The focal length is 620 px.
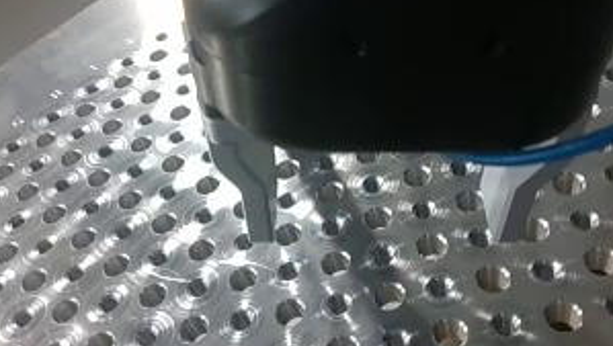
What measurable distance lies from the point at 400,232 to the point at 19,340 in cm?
12.0

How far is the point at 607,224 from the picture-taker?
16.8 cm

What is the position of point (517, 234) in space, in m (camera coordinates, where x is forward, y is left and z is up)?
(0.168, -0.058, -0.017)

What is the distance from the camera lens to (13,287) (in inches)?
8.13

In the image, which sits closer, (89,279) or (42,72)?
(89,279)

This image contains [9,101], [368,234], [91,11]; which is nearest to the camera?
[368,234]

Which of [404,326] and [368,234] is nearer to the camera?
[404,326]

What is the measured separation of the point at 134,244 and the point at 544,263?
12.8 centimetres

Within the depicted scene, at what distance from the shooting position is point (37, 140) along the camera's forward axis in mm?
259

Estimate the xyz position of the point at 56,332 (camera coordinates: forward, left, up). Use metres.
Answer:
(0.190, 0.075, -0.048)

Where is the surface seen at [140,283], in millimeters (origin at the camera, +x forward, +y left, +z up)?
(195, 51, -34)

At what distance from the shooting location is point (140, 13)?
310 millimetres

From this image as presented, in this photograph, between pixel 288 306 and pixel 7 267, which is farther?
pixel 7 267

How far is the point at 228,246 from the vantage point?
0.196 m

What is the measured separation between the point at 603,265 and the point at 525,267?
21 mm

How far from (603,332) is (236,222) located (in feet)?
0.368

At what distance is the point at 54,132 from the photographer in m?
0.260

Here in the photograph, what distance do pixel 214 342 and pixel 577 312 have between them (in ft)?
0.319

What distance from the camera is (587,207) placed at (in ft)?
0.569

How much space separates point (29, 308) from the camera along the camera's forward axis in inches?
7.84

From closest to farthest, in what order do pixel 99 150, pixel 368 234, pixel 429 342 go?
pixel 429 342 → pixel 368 234 → pixel 99 150

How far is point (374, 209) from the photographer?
0.192 metres

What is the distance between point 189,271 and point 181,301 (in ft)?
0.036
